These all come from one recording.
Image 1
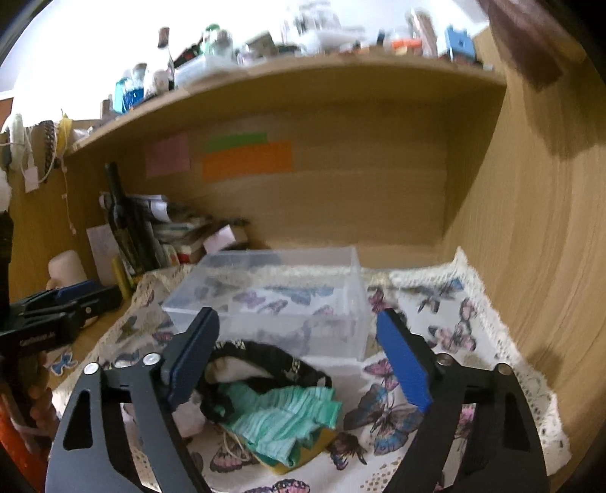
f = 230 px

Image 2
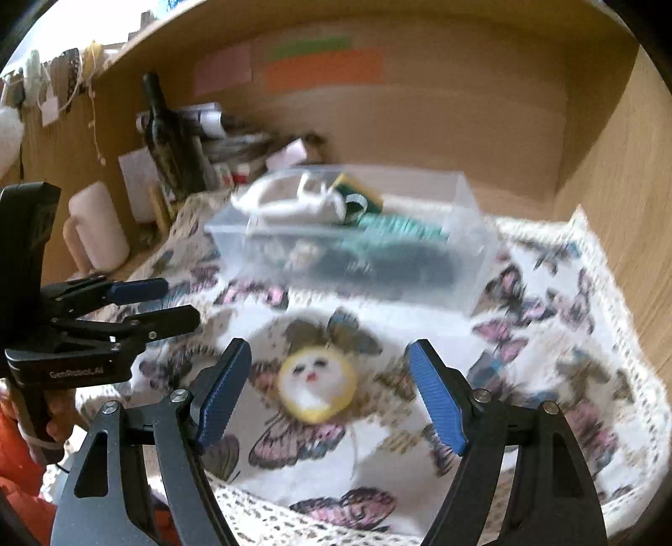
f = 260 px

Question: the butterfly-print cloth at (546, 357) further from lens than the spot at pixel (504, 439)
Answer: yes

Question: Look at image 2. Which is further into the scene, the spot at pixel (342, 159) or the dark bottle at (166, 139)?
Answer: the spot at pixel (342, 159)

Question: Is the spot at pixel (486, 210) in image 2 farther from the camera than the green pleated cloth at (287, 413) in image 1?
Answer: yes

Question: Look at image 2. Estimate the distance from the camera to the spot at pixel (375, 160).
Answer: 0.404 m

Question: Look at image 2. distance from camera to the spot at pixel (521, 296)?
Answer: 0.211 m

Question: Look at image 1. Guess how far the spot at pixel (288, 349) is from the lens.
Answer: 0.267 m

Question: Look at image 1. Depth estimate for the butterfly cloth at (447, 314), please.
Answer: 0.277 m

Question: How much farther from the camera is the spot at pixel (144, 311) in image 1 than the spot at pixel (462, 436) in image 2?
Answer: 0.296 m

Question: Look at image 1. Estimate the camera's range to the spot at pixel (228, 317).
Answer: 0.250 m

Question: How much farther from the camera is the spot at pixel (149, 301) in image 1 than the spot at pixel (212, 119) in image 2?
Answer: 0.069 m

